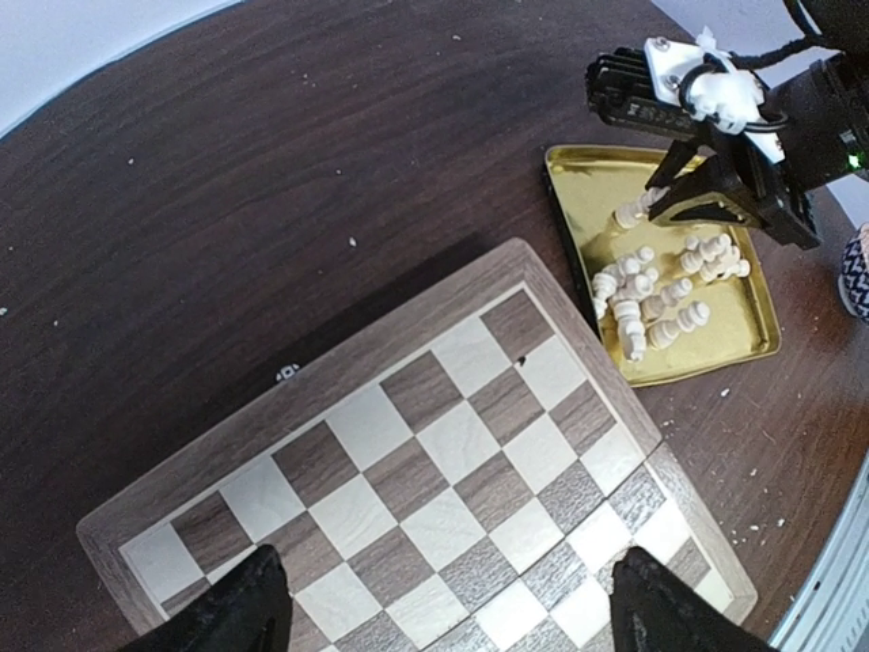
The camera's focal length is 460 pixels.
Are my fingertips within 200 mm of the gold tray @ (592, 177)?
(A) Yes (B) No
B
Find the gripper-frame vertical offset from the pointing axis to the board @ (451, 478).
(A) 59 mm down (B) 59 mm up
A
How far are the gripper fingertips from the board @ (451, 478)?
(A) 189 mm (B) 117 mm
B
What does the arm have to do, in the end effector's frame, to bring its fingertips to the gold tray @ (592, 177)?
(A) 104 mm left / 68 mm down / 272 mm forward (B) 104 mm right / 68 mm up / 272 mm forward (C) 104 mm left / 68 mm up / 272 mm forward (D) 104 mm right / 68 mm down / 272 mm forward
B
